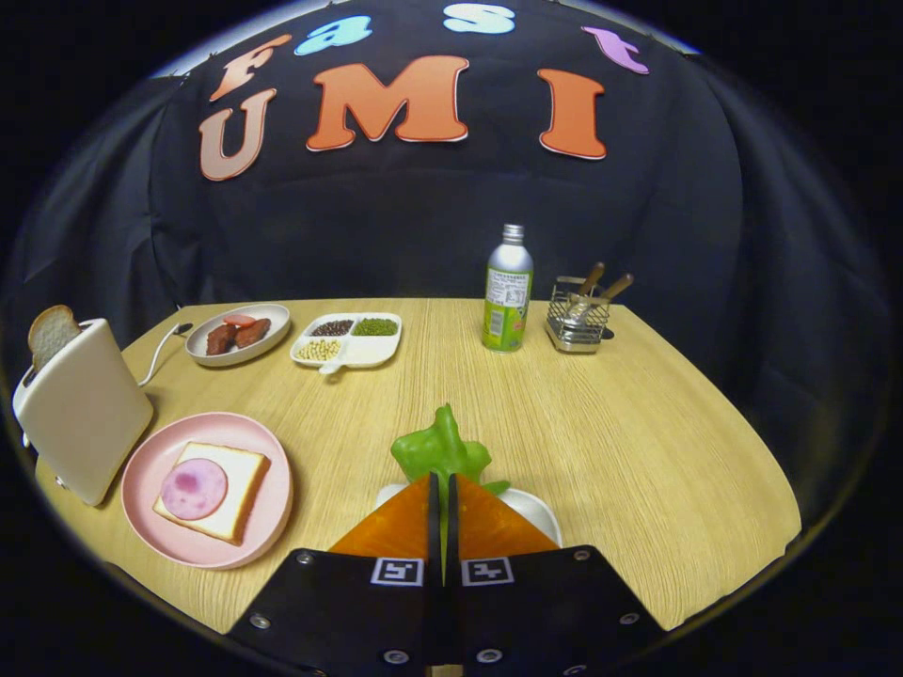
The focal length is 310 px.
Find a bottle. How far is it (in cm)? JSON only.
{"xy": [508, 290], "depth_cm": 39.9}
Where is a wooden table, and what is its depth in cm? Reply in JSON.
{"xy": [634, 432], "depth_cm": 29.0}
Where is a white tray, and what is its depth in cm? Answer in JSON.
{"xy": [532, 509], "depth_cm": 20.1}
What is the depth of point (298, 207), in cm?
63.1
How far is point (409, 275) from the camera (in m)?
0.72
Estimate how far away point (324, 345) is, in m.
0.46
